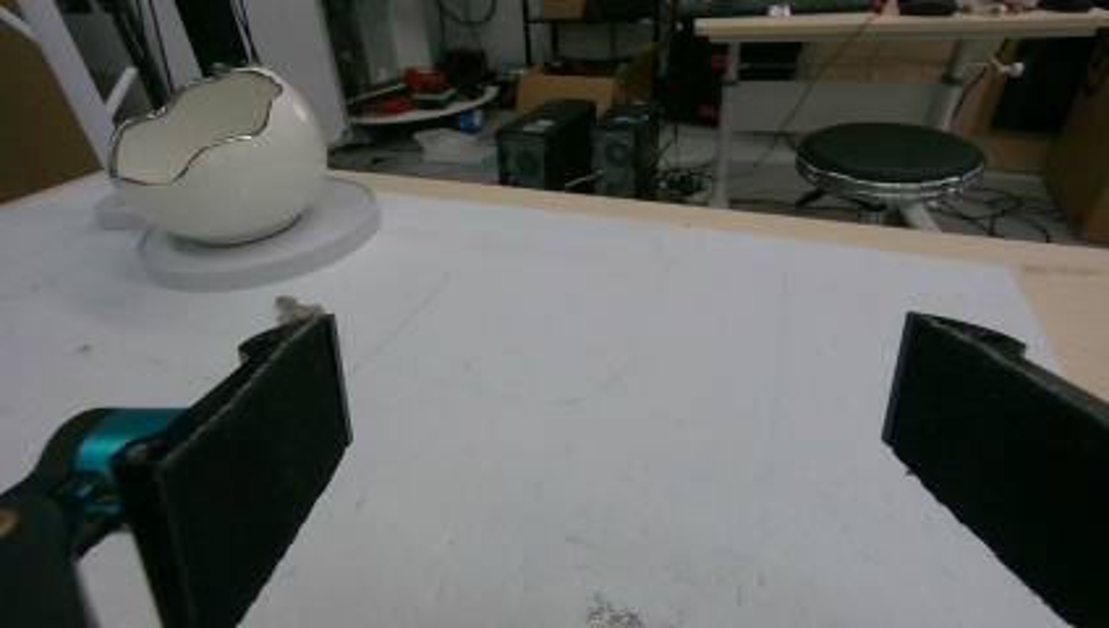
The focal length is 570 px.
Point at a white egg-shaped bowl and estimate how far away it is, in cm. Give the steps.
Location: (218, 163)
Edges: (131, 208), (311, 118)
Span in pixels = sqrt((311 - 131)**2 + (208 - 118)**2) = 201 px
Physical span ~ 12.4 cm
Distance from the camera = focal length * physical span / span in pixels = 570 * 12.4 / 201 = 35.2 cm
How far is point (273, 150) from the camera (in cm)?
36.0
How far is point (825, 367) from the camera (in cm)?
27.3
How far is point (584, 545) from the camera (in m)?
0.202
